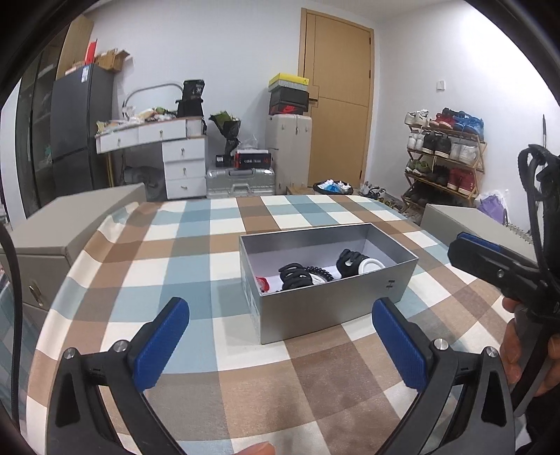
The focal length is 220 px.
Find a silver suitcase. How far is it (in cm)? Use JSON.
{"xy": [228, 182], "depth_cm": 135.3}
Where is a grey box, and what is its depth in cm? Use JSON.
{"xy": [282, 315], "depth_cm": 16.4}
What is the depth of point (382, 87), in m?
1.733
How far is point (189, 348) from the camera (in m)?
0.164
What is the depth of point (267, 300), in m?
0.150
